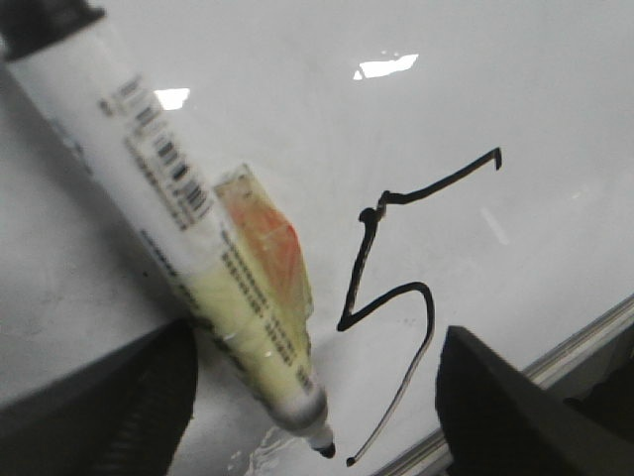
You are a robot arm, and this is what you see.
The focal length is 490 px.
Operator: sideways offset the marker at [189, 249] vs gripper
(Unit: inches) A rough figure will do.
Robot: From here, 1 in left.
